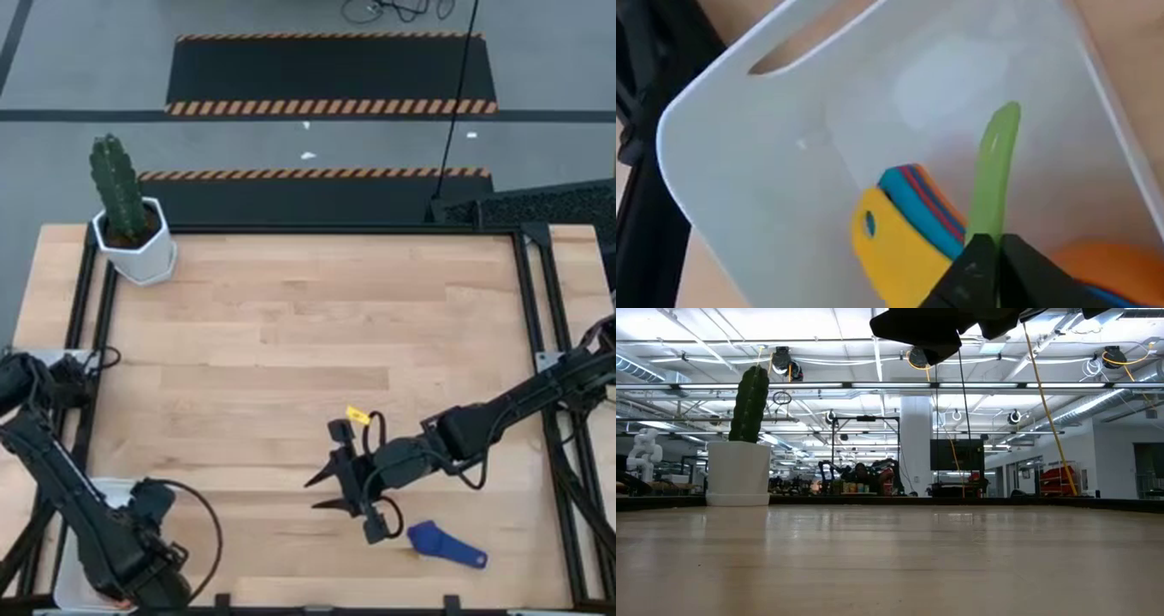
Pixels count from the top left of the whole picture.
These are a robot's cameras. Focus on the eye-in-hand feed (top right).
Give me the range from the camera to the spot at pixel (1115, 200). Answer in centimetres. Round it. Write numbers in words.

eighteen centimetres

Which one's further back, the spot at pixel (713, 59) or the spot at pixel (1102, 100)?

the spot at pixel (713, 59)

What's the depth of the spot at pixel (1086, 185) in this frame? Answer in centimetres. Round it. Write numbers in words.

eighteen centimetres

